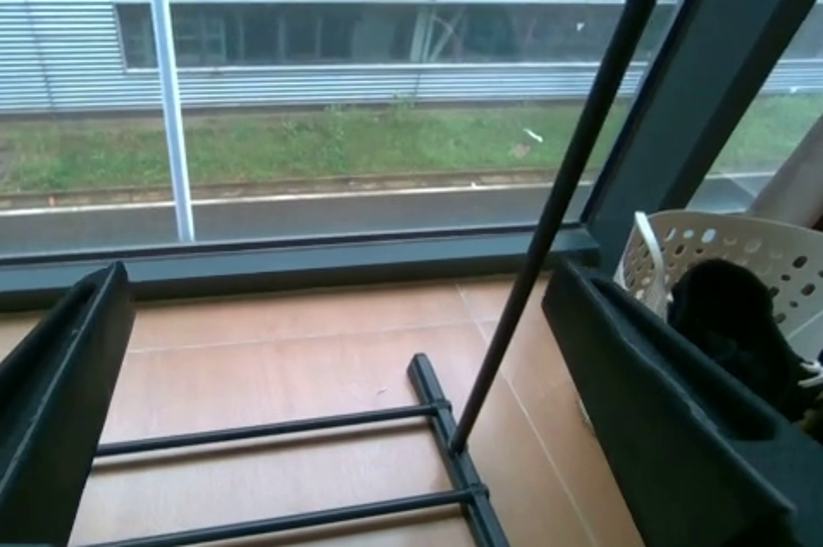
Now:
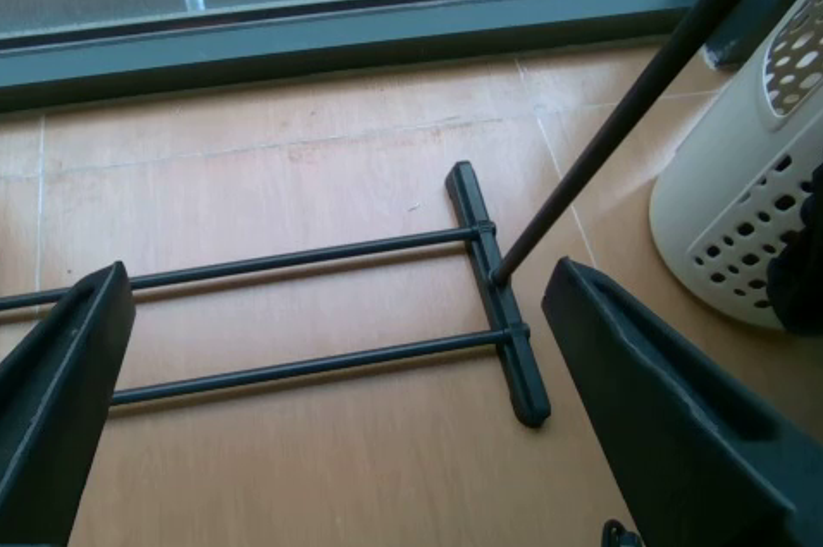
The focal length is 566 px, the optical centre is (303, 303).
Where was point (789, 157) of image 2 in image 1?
hidden
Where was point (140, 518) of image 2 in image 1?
out of view
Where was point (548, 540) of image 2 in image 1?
out of view
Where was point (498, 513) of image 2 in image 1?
out of view
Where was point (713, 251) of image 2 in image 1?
hidden
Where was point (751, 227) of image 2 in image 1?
hidden
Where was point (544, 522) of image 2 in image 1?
out of view
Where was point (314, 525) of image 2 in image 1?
out of view
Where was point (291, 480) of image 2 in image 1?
out of view
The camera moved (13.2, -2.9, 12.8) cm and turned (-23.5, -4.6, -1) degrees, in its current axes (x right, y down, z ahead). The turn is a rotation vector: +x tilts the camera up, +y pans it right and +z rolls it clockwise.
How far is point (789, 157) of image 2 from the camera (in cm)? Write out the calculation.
Match in image 1: hidden, so can't triangulate
Depth by eye ≈ 52.3 cm
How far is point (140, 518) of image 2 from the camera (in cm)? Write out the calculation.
Match in image 1: out of view, so can't triangulate
Depth by eye ≈ 63.3 cm
